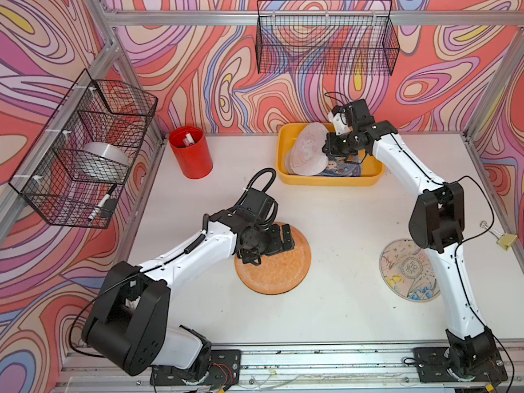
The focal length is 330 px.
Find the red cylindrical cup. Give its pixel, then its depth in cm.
(190, 148), 101.1 cm
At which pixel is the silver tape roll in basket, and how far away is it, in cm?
(106, 163), 71.3 cm
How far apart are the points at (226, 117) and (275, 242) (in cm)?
59.7
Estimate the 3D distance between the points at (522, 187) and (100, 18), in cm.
130.6
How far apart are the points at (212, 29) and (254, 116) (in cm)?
33.5
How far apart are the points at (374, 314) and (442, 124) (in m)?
0.770
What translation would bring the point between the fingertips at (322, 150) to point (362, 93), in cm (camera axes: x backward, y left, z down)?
-13.1, -14.9, -20.6
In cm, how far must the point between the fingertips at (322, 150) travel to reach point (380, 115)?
33.2
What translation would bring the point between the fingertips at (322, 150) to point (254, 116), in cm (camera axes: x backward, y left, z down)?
-18.9, 24.0, -13.7
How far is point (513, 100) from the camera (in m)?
1.035
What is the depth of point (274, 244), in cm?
77.7
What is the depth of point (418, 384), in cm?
73.3
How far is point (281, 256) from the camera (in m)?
0.920
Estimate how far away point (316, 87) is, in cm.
112.2
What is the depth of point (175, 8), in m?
0.908
